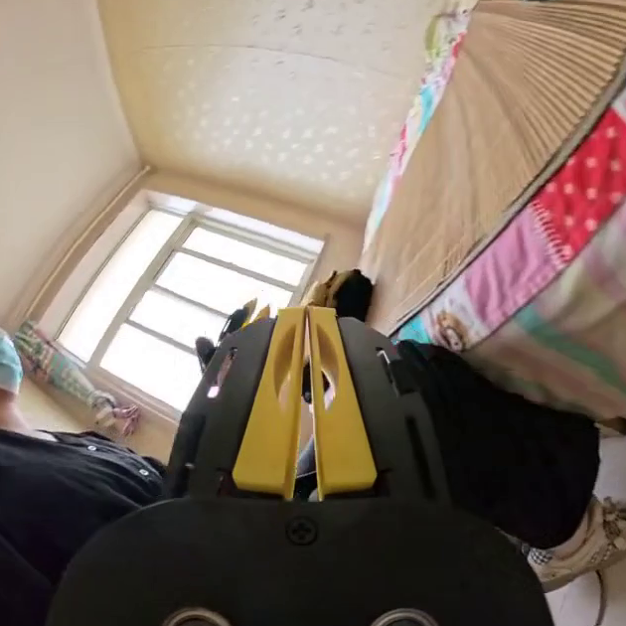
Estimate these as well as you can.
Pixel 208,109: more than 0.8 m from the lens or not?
yes

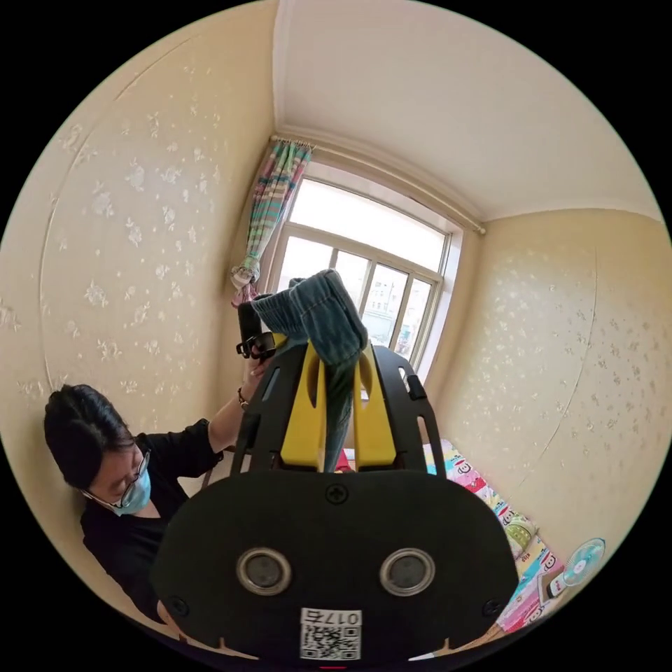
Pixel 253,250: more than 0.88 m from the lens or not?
yes

